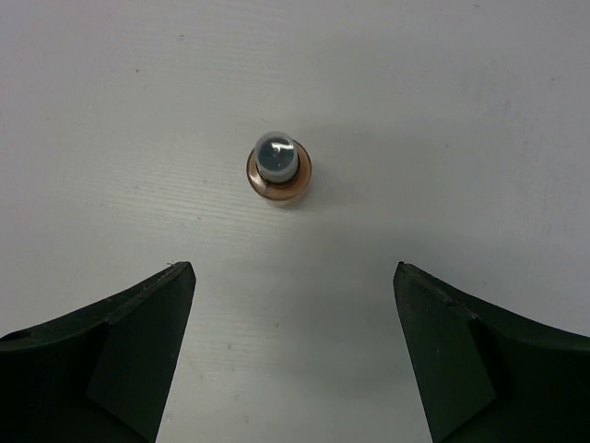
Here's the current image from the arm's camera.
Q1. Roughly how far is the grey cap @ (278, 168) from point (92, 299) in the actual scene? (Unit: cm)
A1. 17.7

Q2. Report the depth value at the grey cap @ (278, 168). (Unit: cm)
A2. 16.0

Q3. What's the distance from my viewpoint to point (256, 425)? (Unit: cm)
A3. 24.7

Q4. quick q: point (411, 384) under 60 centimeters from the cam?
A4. yes

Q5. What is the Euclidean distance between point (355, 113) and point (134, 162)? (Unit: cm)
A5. 15.9

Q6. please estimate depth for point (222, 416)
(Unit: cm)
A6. 24.7

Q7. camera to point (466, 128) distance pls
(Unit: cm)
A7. 25.5

